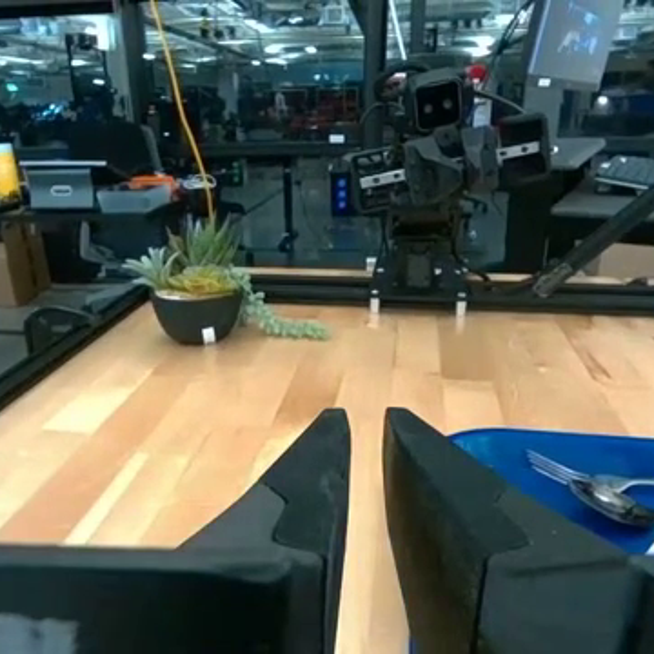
What forward advance puts the fingertips level with the spoon? Roughly is fine. Answer in a sentence.
Answer: Along where the gripper points, the separation between its tips and the spoon is 21 cm.
Report the horizontal and vertical correction that brings the gripper in line with the spoon. Roughly is fine. Answer in a sentence.
Answer: The gripper is lined up with the spoon once it moves 18 cm to the right and 17 cm down.
